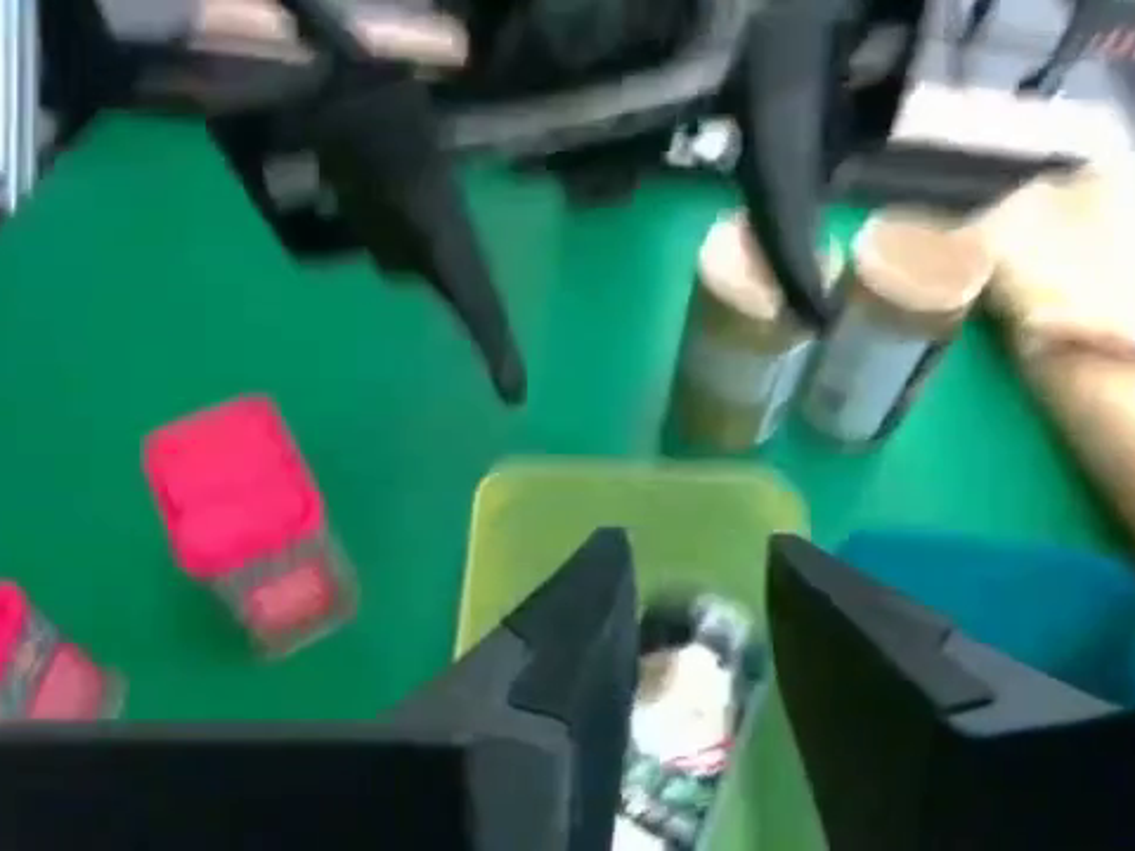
distance the blue bin at <1043, 601> and the red-lidded tin at <230, 476>
Use cm.
=> approx 32.9 cm
How far off is the blue bin from whoever took this picture? Use cm.
=> 33.0 cm from the camera.
What size is the red-lidded tin at <230, 476> along its longest edge? Use cm.
=> Approximately 10.0 cm.
